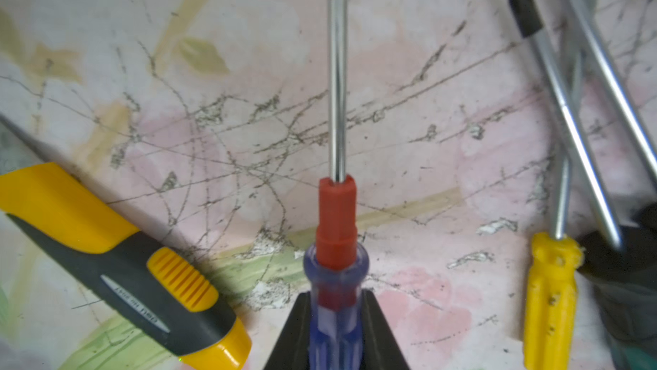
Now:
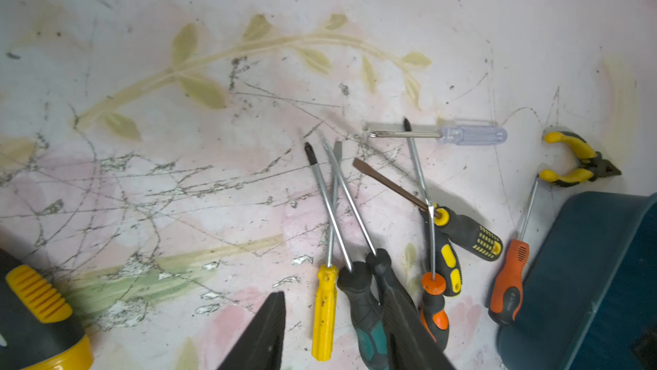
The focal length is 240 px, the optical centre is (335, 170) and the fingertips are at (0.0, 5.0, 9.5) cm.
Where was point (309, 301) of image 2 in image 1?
[511, 288]
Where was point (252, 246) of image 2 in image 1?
[410, 209]
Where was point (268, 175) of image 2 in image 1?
[425, 87]
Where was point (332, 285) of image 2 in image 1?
[570, 272]
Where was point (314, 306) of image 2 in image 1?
[523, 297]
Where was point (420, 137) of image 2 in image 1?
out of view
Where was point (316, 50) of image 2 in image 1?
out of view
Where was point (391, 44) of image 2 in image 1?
out of view
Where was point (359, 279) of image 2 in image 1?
[651, 267]
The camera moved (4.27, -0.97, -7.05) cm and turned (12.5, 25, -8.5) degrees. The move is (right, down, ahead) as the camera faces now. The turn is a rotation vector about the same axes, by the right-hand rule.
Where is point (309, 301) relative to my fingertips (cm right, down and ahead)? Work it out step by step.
Match in image 1: (511, 288)
Lens distortion: small
Corrected for the turn = (511, 288) rotated by (-12.5, -25, 8.5) degrees = (375, 349)
Parallax in x = 375 - 309 = 66 px
Pixels from centre = 375 - 335 = 40 px
Depth = (focal length * move right - pixels from centre * move ahead) / parallax = (240 * 4.27 - 40 * (-7.05)) / 66 = (1024.8 - (-282)) / 66 = 1306.8 / 66 = 19.8 cm
Right of the camera ≈ -2.1 cm
Down from the camera ≈ 10.1 cm
Offset = (right, down, depth) - fingertips = (-2.1, 10.1, 19.8) - (0.0, 5.0, 9.5) = (-2.1, 5.1, 10.3) cm
Between the fingers? no
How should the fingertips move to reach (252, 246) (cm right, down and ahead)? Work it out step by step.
Match in image 1: (410, 209)
Lens distortion: small
Corrected for the turn = (410, 209) rotated by (-12.5, -25, 8.5) degrees = (293, 267)
Parallax in x = 293 - 252 = 41 px
Pixels from centre = 293 - 335 = -42 px
Depth = (focal length * move right - pixels from centre * move ahead) / parallax = (240 * 4.27 - (-42) * (-7.05)) / 41 = (1024.8 - 296.1) / 41 = 728.7 / 41 = 17.8 cm
Right of the camera ≈ -6.1 cm
Down from the camera ≈ 5.2 cm
Offset = (right, down, depth) - fingertips = (-6.1, 5.2, 17.8) - (0.0, 5.0, 9.5) = (-6.1, 0.2, 8.3) cm
Between the fingers? no
